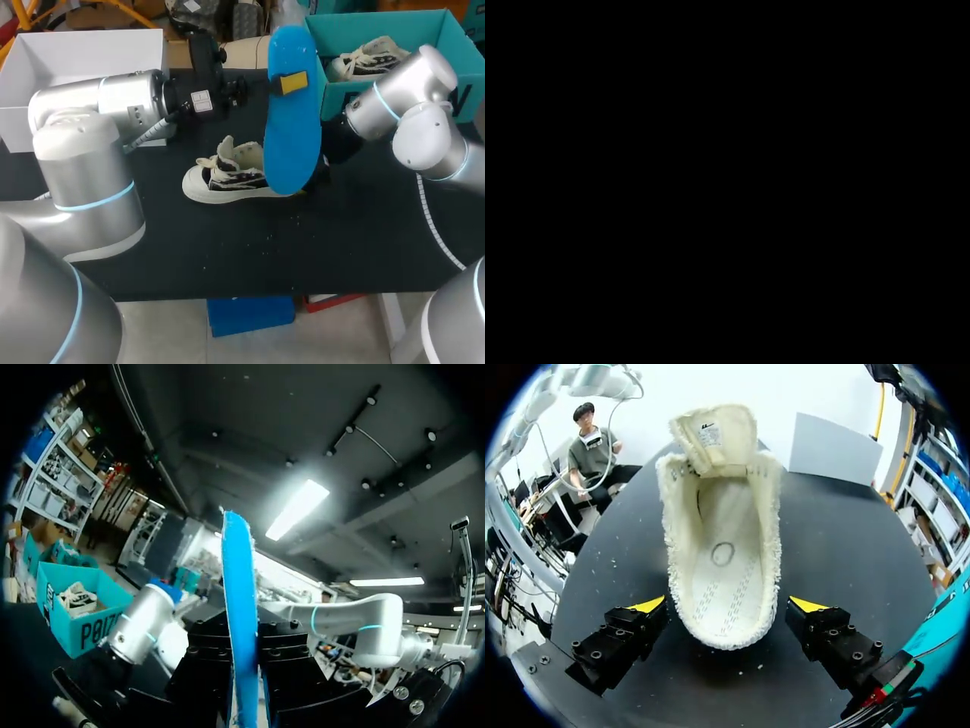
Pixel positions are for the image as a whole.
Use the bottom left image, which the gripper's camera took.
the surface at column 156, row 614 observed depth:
285 mm
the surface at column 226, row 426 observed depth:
2166 mm
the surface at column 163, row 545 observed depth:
1643 mm
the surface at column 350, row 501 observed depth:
2453 mm
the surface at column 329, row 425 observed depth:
1403 mm
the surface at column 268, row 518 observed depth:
4636 mm
